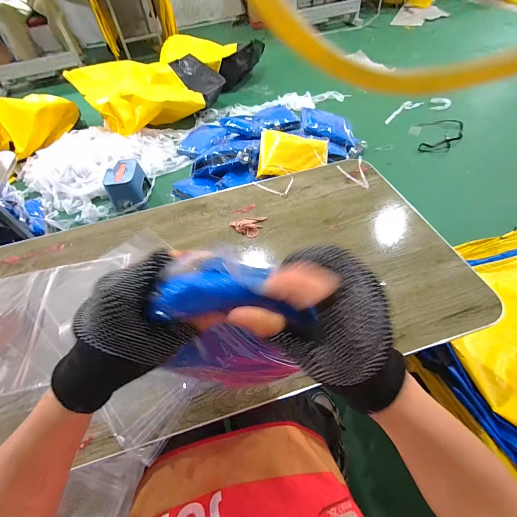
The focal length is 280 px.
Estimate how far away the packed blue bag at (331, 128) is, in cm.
160.6
